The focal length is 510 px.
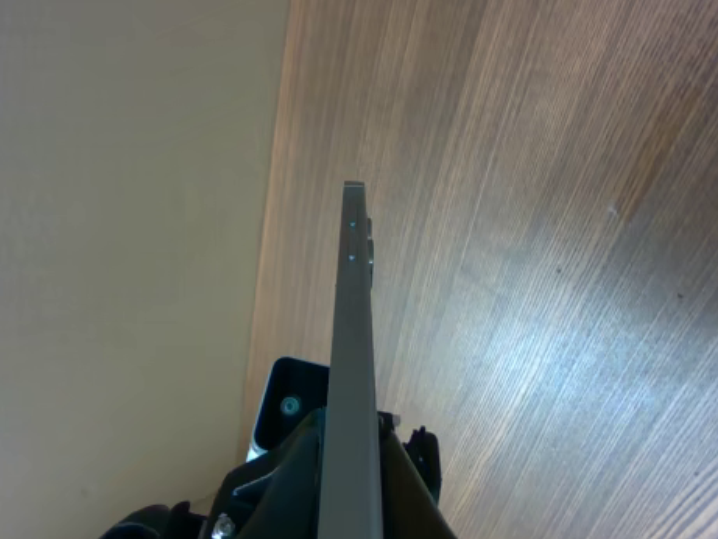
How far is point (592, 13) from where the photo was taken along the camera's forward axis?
1.064 feet

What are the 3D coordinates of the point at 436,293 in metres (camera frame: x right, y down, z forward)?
(0.073, 0.023, 0.475)

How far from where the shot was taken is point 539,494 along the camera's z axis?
445 mm

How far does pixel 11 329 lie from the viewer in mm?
490

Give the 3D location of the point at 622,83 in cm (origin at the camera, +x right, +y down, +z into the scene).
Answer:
(16.8, -11.9, 32.2)

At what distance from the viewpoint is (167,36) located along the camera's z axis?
0.46 m

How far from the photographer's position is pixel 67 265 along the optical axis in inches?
19.62

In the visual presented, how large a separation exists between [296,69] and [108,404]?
46.5 cm

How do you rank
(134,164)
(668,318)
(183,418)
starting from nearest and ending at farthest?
(668,318)
(134,164)
(183,418)

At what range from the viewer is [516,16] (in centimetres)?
36.0

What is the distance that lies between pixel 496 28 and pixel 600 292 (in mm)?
207

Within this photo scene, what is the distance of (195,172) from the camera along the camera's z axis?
548mm

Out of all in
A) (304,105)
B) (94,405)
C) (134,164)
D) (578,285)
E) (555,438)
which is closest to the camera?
(578,285)

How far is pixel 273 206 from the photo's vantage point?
63.0cm

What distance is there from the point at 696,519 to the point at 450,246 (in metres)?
0.27

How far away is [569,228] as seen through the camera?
0.37 metres

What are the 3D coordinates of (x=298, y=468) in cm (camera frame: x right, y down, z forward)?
(-0.9, 2.9, 7.4)

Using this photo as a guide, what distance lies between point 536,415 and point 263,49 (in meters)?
0.45

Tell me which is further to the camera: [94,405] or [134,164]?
[94,405]

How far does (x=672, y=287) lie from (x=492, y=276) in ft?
0.43

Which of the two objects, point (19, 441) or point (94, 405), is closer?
point (19, 441)

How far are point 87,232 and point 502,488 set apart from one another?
471 mm

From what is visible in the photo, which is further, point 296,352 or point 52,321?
point 296,352
